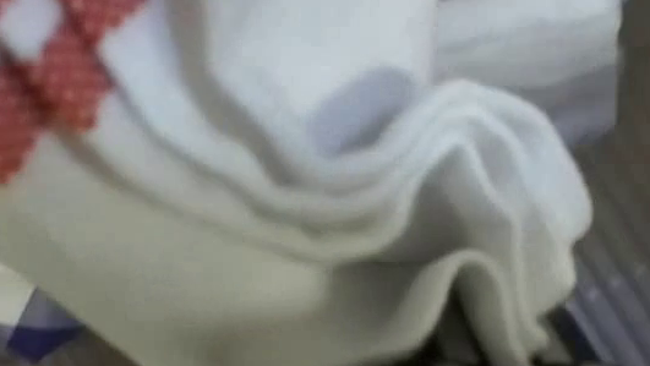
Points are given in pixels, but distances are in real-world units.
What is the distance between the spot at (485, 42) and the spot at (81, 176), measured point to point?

Close to 12.3 cm.

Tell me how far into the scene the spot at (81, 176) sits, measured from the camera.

Maybe 12.5 cm.

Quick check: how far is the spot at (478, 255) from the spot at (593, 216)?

About 29.9 cm apart.

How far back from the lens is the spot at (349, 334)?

Its depth is about 13.2 cm.

